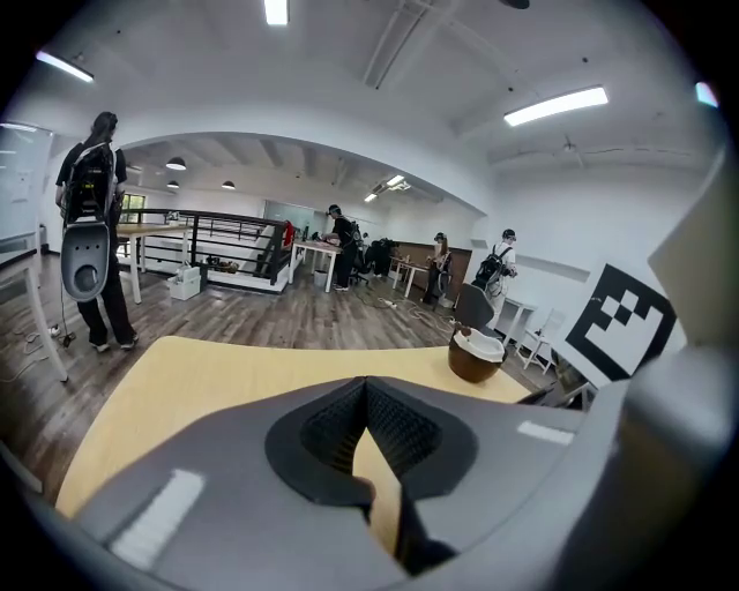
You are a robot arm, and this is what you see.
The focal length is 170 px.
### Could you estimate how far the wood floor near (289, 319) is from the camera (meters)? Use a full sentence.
The z-distance from the camera to the wood floor near (289, 319) is 1.78 m.

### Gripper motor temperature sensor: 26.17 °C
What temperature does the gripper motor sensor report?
26.17 °C

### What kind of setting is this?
A large indoor workspace

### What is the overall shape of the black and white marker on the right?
Square

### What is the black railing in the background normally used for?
It is used to keep people from falling over an edge.

